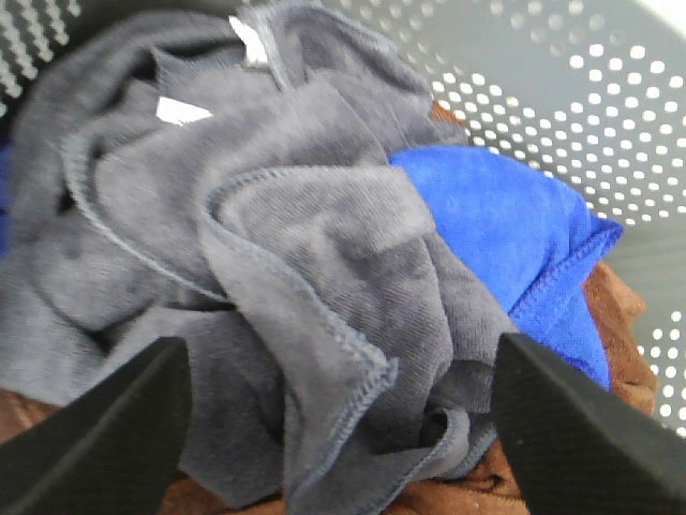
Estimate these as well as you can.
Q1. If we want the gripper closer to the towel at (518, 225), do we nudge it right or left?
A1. right

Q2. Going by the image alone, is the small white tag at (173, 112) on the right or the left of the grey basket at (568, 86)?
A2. left

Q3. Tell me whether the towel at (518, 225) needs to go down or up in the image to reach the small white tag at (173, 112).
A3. up

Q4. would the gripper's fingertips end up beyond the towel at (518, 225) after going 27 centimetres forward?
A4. yes

